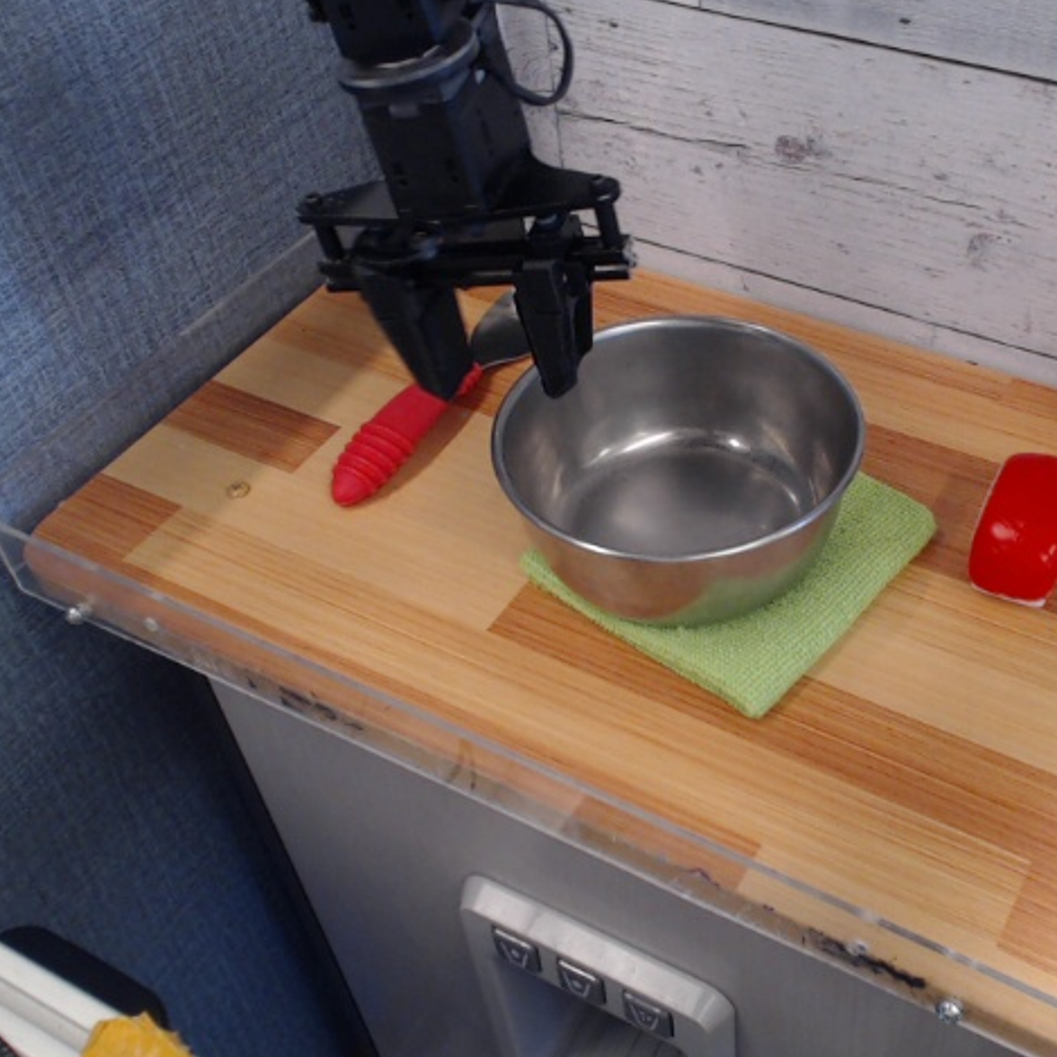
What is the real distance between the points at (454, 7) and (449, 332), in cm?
10.6
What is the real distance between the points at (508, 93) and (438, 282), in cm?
6.0
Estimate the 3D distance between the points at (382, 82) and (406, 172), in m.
0.032
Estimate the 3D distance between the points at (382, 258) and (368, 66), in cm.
6.3
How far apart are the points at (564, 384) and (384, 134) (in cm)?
9.1
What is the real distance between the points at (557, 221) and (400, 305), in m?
0.056
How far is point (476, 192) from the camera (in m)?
0.390
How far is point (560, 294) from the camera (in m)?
0.404
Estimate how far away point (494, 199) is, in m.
0.399
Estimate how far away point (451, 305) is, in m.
0.446
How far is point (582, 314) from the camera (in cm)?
43.5
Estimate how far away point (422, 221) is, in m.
0.397
